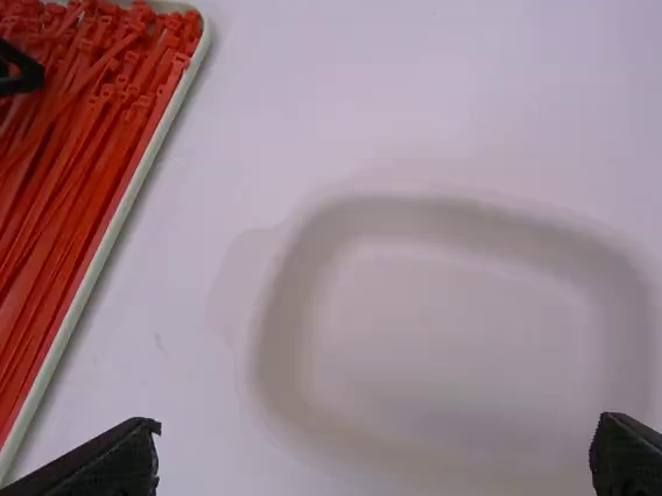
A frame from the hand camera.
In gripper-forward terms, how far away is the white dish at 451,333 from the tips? 13.8 centimeters.
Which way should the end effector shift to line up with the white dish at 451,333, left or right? Right.
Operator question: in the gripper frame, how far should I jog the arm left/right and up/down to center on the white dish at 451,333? Right 4.0 centimeters, down 6.4 centimeters.
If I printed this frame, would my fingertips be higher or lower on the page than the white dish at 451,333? Lower.
